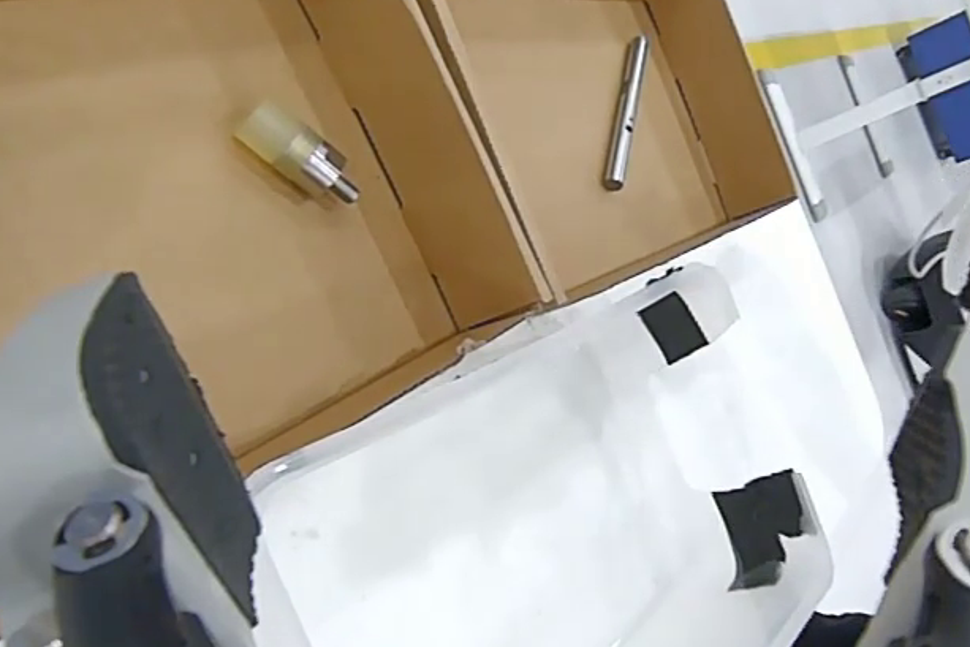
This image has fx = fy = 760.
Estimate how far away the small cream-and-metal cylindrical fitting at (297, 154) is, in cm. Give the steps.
Physical size: about 6.0 cm
Edges: (246, 119), (358, 196)
Size in pixels = sqrt((358 - 246)^2 + (196 - 119)^2) = 136 px
Depth = focal length * physical size / size in pixels = 760 * 6.0 / 136 = 33.5 cm
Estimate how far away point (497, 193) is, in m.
0.359
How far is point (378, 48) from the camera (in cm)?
36.7
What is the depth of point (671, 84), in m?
0.616
